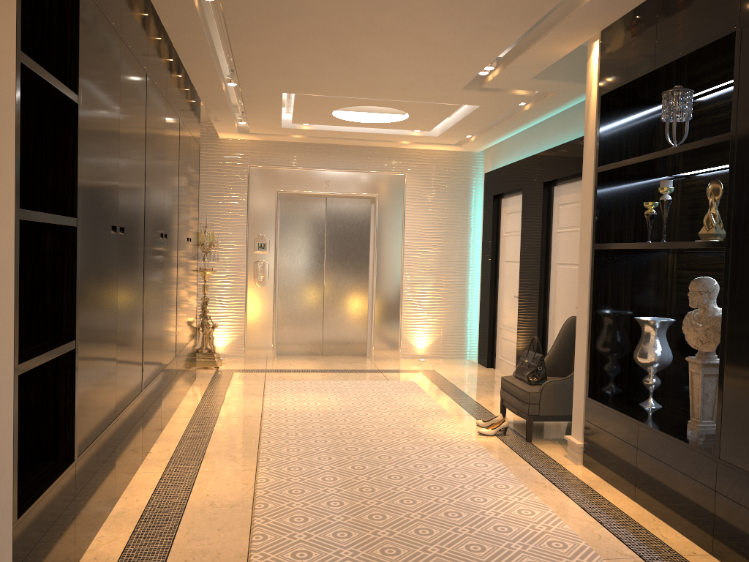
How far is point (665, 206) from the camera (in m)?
3.627
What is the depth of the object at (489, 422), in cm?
495.9
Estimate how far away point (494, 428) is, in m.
4.724
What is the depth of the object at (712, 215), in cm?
325.1
